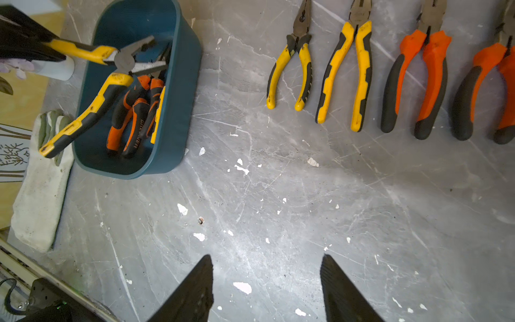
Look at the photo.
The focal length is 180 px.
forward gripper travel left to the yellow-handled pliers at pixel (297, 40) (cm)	22.7
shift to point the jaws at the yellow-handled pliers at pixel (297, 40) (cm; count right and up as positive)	4.5, 11.5
